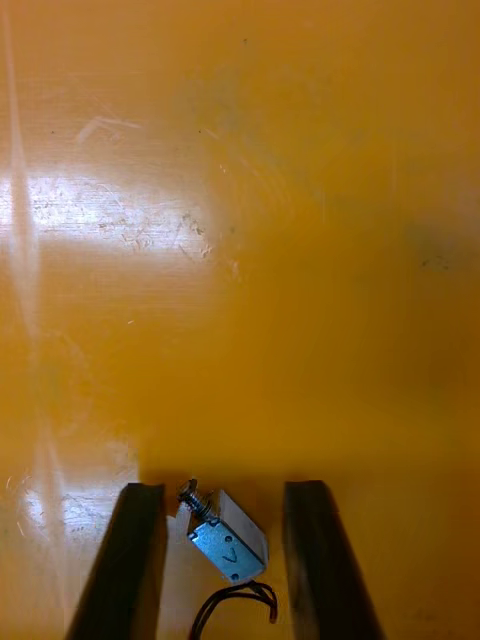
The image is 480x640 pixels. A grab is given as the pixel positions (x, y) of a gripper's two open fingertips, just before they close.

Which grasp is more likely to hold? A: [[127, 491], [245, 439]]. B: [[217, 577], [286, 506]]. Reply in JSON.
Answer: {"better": "B", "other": "slips"}

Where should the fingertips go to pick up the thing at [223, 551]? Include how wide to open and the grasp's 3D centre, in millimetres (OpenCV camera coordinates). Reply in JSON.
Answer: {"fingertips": [[173, 552], [270, 483]], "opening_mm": 34, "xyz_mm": [-3, 55, 104]}

